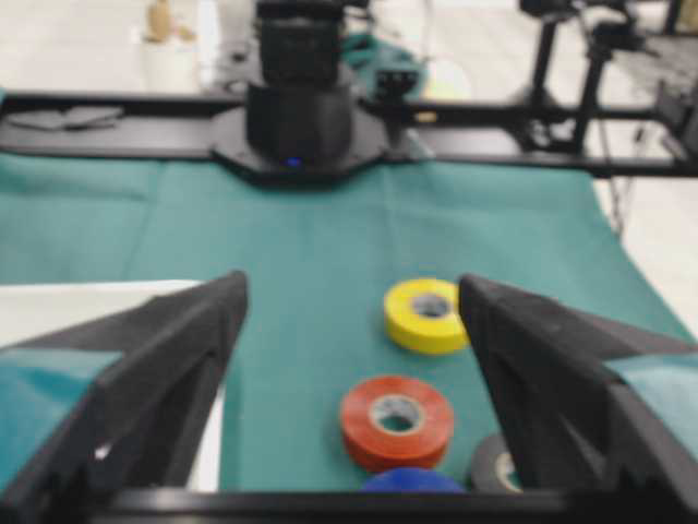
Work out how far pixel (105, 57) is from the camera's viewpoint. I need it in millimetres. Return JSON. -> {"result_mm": 2898}
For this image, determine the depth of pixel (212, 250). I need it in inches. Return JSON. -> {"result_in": 26}
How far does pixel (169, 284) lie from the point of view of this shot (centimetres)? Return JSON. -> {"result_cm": 53}
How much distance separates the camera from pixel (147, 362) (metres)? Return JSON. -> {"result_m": 0.11}
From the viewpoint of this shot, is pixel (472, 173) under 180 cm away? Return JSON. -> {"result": true}
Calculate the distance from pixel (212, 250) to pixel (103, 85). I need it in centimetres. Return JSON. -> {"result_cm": 222}
